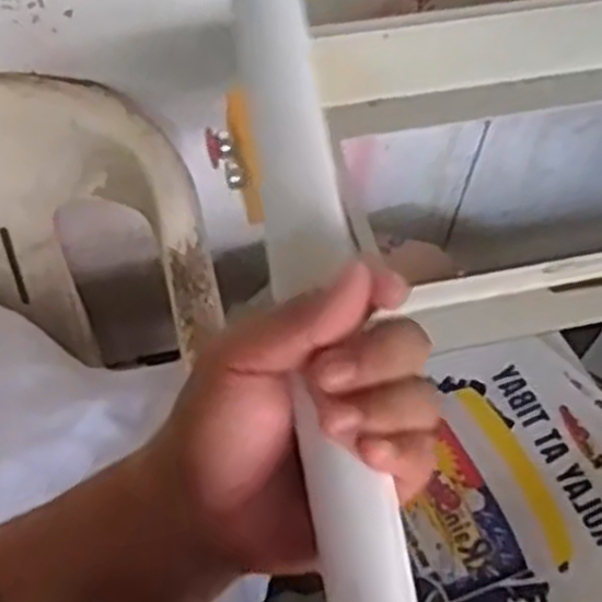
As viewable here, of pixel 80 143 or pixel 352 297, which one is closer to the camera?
pixel 352 297

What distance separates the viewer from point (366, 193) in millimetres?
1207

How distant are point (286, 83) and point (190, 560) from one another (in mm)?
178

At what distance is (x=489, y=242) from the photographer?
1395 millimetres

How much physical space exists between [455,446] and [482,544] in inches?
4.30

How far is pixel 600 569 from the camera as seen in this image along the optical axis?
3.126 feet

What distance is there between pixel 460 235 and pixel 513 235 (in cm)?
9.8

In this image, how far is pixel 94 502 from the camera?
1.054 ft

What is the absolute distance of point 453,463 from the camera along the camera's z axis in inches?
39.23

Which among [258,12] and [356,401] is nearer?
[356,401]

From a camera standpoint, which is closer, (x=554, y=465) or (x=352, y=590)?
(x=352, y=590)

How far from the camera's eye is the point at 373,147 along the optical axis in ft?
3.799

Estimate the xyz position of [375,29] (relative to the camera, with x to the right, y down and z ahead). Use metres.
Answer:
(0.073, -0.266, 0.842)

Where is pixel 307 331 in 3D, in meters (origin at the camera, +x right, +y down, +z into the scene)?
(0.002, 0.010, 0.293)

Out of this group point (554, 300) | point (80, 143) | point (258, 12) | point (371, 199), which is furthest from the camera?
point (371, 199)

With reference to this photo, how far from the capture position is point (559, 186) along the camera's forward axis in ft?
4.335

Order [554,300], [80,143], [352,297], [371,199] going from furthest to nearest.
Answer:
1. [371,199]
2. [80,143]
3. [554,300]
4. [352,297]

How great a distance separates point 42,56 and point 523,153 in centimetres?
68.6

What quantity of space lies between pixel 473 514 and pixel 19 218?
23.54 inches

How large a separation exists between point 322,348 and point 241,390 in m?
0.031

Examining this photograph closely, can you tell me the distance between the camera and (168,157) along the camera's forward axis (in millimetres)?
943

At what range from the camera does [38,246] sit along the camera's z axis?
99.6cm

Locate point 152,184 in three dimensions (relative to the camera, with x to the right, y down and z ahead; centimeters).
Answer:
(-16.3, -12.8, 94.8)
